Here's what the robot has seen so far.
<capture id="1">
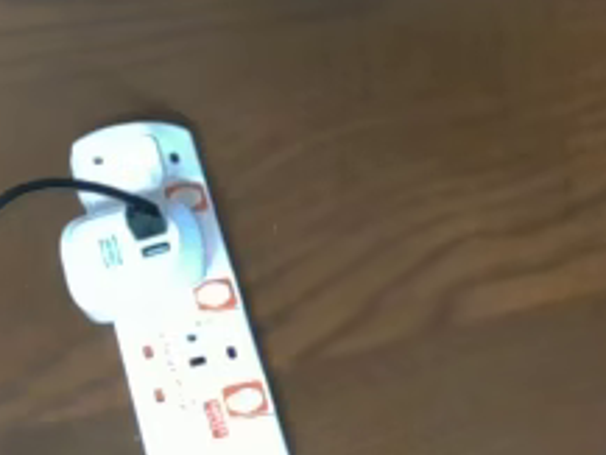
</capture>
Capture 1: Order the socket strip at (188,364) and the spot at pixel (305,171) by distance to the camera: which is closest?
The socket strip at (188,364)
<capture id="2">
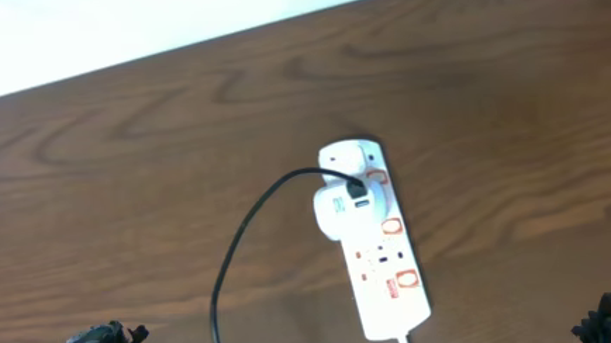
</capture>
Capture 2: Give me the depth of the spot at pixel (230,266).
50.0 centimetres
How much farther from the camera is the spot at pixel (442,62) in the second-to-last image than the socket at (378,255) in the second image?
10.3 centimetres
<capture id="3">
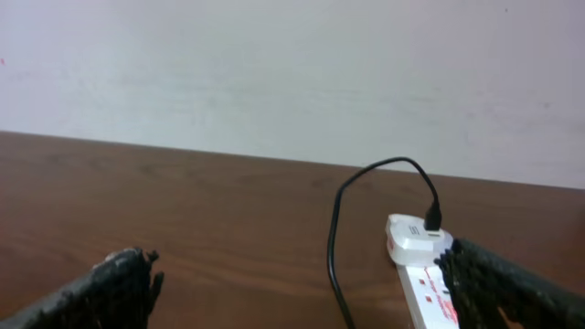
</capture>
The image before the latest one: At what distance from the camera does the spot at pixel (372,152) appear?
48.8 centimetres
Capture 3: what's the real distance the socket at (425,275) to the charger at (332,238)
12.7 centimetres
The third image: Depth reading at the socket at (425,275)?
33.0 centimetres
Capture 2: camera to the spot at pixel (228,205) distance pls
52.8 centimetres
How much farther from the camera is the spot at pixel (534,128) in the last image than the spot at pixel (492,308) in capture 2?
13.5 centimetres
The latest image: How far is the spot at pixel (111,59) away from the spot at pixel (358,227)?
58.6 centimetres
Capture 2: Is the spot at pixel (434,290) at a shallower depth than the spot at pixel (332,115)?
Yep
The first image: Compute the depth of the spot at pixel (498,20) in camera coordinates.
56.2 centimetres
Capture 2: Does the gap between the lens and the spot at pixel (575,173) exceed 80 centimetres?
Nope
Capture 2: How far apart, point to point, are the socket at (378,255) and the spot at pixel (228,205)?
18.3 centimetres
